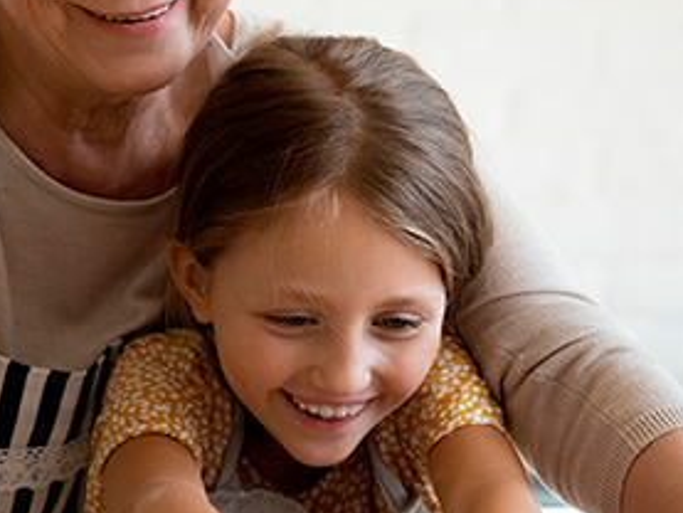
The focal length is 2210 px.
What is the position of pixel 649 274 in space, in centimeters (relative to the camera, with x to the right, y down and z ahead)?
(47, 3, 340)

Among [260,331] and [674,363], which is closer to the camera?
[260,331]

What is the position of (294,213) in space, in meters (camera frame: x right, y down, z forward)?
(-0.03, -0.03, 1.46)

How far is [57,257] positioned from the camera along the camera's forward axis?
1.57 metres

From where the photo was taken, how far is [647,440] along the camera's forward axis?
140cm

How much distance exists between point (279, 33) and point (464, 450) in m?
0.39

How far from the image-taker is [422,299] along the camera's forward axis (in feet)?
4.78

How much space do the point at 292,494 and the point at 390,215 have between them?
225 millimetres

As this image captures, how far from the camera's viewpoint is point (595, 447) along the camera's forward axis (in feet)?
4.67

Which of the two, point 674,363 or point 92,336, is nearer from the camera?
point 92,336

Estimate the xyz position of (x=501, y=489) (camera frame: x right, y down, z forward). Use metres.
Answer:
(0.10, 0.15, 1.41)

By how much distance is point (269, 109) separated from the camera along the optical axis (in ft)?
4.91

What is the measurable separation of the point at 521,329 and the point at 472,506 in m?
0.15

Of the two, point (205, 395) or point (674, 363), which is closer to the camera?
point (205, 395)

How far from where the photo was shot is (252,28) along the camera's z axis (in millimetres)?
1698

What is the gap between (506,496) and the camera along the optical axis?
140 cm

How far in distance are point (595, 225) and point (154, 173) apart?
6.09ft

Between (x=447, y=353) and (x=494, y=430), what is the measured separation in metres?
0.07

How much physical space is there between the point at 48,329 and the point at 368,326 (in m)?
0.25

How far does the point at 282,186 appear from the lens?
57.3 inches

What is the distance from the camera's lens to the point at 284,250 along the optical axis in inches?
57.3
